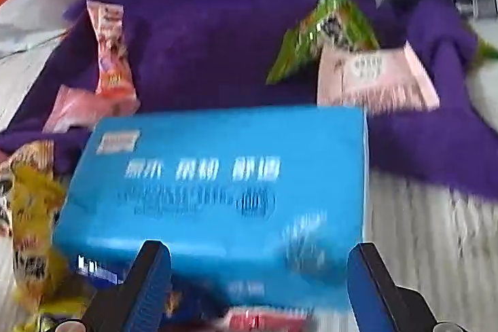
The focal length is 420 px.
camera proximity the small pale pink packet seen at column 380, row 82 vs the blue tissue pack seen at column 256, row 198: The blue tissue pack.
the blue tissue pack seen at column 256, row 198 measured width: 8.9 cm.
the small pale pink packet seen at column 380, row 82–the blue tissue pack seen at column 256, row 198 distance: 12.8 cm.
